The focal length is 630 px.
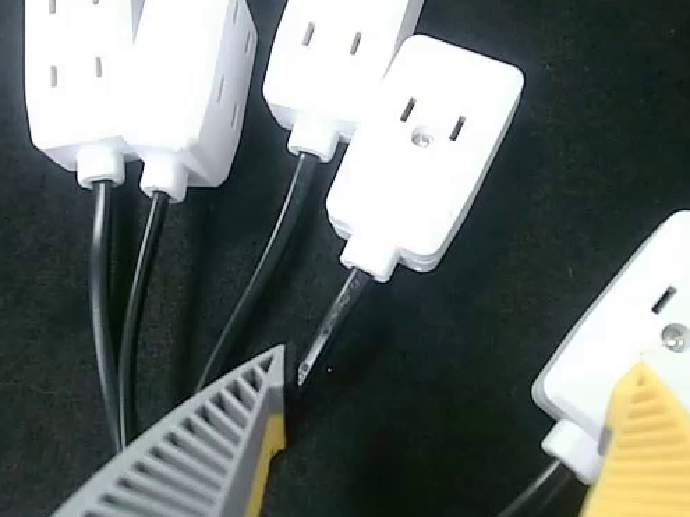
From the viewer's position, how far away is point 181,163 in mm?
154

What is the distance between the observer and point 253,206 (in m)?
0.167

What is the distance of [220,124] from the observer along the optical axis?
158 mm

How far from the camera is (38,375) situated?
160 mm

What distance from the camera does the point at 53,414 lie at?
0.157m

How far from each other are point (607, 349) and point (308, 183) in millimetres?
79

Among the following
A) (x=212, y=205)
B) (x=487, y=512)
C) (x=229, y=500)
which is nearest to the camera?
(x=229, y=500)

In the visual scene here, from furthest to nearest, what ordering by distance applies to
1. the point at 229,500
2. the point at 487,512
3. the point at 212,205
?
the point at 212,205
the point at 487,512
the point at 229,500

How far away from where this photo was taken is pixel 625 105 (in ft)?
0.536

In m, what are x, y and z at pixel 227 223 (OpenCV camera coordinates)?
(-0.031, -0.009, 0.166)

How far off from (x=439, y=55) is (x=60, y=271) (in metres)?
0.112

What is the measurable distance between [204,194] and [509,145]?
8.1 centimetres

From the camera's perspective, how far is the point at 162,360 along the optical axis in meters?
0.158

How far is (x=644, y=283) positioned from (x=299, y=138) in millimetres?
85

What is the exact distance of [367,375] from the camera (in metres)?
0.151

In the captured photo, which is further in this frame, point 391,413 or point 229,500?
point 391,413

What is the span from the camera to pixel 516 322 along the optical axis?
0.151 metres

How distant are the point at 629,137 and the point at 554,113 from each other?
1.9cm

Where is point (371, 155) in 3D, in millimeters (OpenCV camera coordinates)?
(6, -24, 146)

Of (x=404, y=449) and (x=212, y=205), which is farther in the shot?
(x=212, y=205)

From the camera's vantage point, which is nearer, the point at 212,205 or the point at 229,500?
the point at 229,500

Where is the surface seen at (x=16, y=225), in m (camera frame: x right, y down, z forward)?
(-0.091, -0.009, 0.173)

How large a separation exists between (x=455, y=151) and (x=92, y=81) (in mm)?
91
